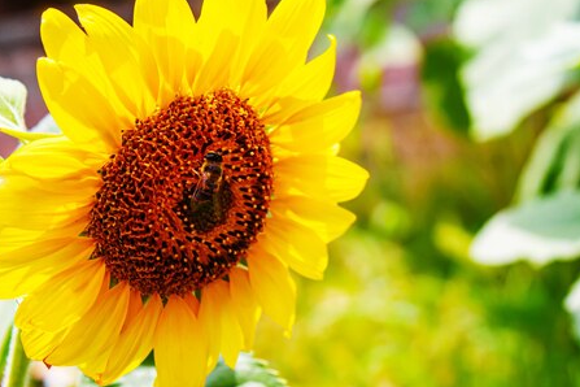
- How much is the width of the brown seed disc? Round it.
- approx. 4 cm
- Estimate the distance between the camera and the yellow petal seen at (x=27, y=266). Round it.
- approx. 28 cm
